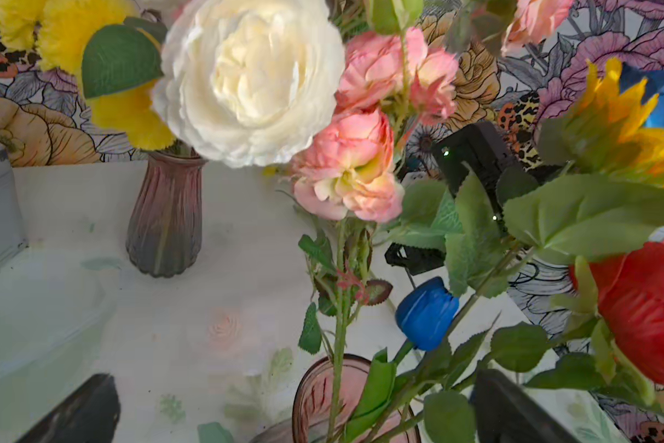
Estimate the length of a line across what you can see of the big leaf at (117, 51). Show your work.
Actual size ~ 3.2 cm
Edges: (112, 24), (125, 90)
Apparent size = sqrt((125 - 112)**2 + (90 - 24)**2) = 67 px
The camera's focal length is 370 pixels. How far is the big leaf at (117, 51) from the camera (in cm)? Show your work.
Distance = focal length * actual size / apparent size = 370 * 3.2 / 67 = 17.7 cm
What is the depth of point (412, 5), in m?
0.169
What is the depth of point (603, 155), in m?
0.183
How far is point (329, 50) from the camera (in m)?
0.138
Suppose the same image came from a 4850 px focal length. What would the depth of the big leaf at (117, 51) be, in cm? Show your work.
Distance = focal length * actual size / apparent size = 4850 * 3.2 / 67 = 231.6 cm
